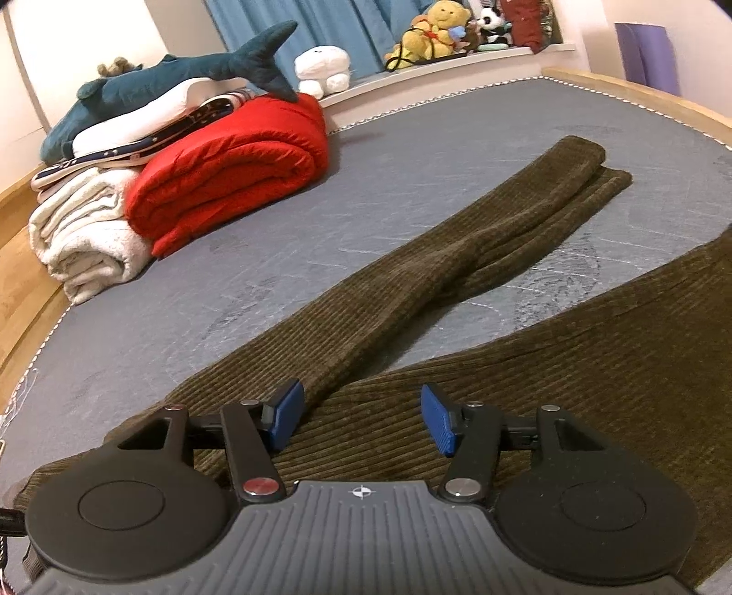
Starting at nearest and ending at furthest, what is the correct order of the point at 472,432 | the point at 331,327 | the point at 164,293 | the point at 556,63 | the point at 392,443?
the point at 472,432 < the point at 392,443 < the point at 331,327 < the point at 164,293 < the point at 556,63

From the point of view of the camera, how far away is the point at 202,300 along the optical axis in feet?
1.799

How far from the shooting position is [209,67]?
28.82 inches

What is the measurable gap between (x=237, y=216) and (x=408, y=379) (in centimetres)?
76.2

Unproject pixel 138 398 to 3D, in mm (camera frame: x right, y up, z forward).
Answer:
(-327, -136, 406)

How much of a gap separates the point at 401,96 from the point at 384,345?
112.6cm

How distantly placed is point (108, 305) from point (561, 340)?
1.098m

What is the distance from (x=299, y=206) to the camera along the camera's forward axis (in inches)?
27.37

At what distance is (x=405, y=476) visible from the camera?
0.675 ft

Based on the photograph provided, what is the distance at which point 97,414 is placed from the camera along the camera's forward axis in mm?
421

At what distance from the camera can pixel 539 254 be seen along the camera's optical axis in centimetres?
31.7

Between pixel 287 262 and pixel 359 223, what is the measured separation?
0.127 metres

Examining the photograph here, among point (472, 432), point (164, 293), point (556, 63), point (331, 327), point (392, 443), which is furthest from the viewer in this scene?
point (556, 63)

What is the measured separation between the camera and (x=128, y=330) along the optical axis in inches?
23.98

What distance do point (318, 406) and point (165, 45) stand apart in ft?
4.826

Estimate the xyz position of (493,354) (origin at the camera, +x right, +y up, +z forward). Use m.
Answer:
(0.094, -0.036, 0.234)

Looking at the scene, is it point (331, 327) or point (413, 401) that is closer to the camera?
point (413, 401)

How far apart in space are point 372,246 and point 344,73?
1.056 m

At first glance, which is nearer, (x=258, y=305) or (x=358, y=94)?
(x=258, y=305)

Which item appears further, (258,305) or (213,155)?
(213,155)

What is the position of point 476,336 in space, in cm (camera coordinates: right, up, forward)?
(9.5, -2.6, 27.7)

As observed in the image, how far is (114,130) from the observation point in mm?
743

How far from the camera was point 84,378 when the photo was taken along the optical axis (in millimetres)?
540
